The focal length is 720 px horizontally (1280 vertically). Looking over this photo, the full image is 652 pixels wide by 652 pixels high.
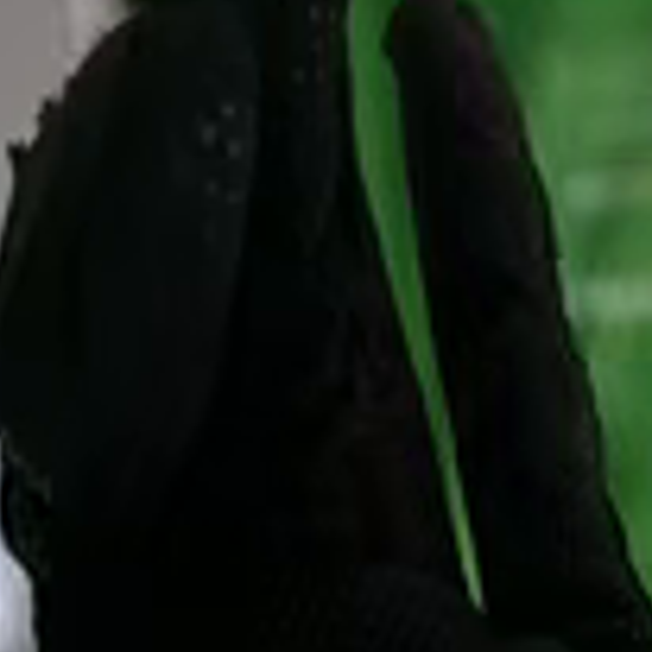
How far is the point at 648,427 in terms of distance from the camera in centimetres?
129.8

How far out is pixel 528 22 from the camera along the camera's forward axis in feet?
4.21

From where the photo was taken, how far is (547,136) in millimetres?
1301

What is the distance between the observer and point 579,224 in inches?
51.02

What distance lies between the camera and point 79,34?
2832 mm

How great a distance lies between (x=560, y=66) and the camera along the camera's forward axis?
126.6 cm
